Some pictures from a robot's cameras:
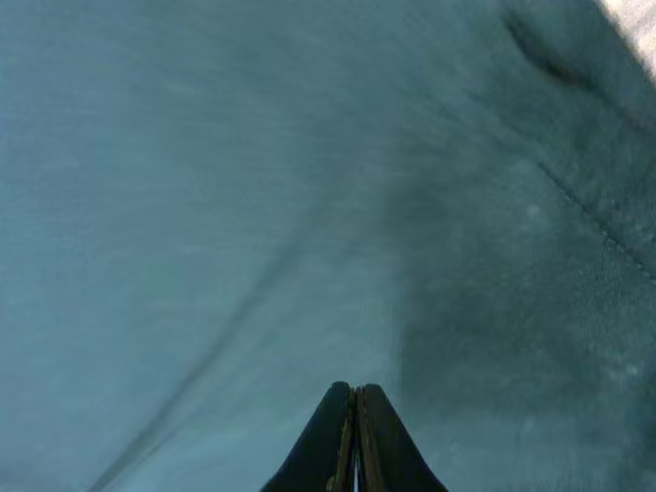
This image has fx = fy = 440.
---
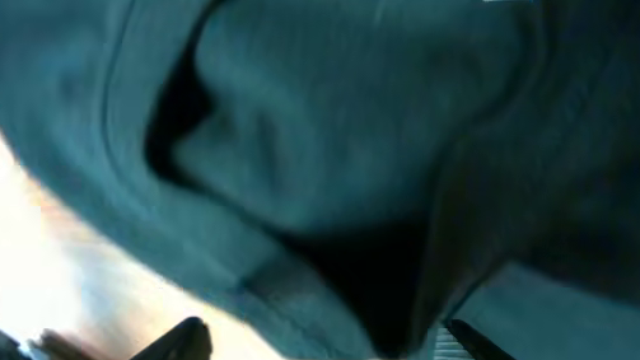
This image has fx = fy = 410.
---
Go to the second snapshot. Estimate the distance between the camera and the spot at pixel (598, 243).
3.8 inches.
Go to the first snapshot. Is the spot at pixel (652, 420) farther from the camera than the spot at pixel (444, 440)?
No.
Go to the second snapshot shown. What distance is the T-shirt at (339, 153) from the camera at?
3.6 inches.
